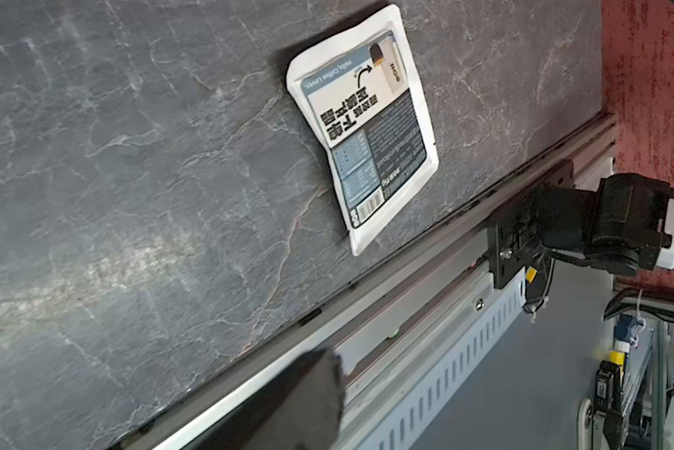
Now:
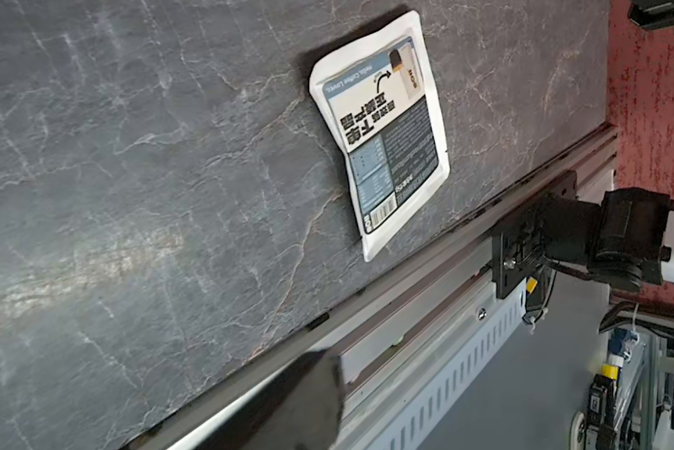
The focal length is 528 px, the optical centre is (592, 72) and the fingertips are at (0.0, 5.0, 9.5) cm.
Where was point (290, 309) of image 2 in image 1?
[278, 305]
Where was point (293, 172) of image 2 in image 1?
[274, 169]
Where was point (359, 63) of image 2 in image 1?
[338, 58]
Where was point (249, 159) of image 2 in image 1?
[228, 158]
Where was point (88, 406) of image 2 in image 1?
[73, 406]
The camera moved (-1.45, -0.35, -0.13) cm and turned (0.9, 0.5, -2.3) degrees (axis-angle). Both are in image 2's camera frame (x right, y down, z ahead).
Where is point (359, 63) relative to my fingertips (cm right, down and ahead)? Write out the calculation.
Match in image 1: (338, 58)
Lens distortion: small
With the camera's turn undone = (338, 58) rotated by (-0.9, -0.5, 2.3) degrees = (333, 56)
Shift in x = 333 - 359 = -26 px
Pixels from centre = 333 - 592 = -259 px
Depth = (focal length * move right - pixels from centre * move ahead) / shift = (528 * (-1.45) - (-259) * (-0.13)) / (-26) = (-765.6 - 33.67) / (-26) = -799.27 / (-26) = 30.7 cm
Right of the camera = (x - centre x) * depth / focal length = (359 - 592) * 30.7 / 528 = -13.5 cm
Down from the camera = (y - centre y) * depth / focal length = (63 - 72) * 30.7 / 528 = -0.5 cm
From the fingertips = (right, down, depth) - fingertips = (-13.5, -0.5, 30.7) - (0.0, 5.0, 9.5) = (-13.5, -5.5, 21.2) cm
Between the fingers? no
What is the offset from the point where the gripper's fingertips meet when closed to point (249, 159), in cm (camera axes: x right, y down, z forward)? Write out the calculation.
Match in image 1: (228, 158)
Lens distortion: small
With the camera's turn undone = (228, 158) rotated by (-0.9, -0.5, 2.3) degrees = (217, 152)
Shift in x = 217 - 249 = -32 px
Pixels from centre = 217 - 592 = -375 px
Depth = (focal length * move right - pixels from centre * move ahead) / shift = (528 * (-1.45) - (-375) * (-0.13)) / (-32) = (-765.6 - 48.75) / (-32) = -814.35 / (-32) = 25.4 cm
Right of the camera ≈ -16.5 cm
Down from the camera ≈ 3.9 cm
From the fingertips = (right, down, depth) - fingertips = (-16.5, 3.9, 25.4) - (0.0, 5.0, 9.5) = (-16.5, -1.1, 15.9) cm
Between the fingers? no
